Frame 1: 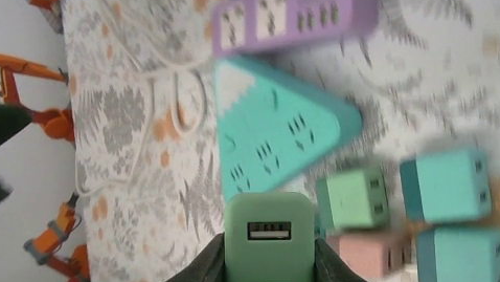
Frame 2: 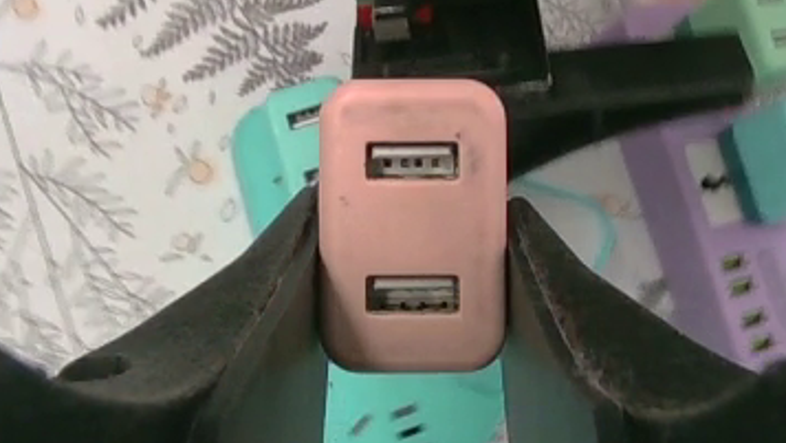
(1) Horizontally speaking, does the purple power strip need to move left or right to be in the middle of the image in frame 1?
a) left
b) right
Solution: a)
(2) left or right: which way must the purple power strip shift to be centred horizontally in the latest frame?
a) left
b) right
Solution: a)
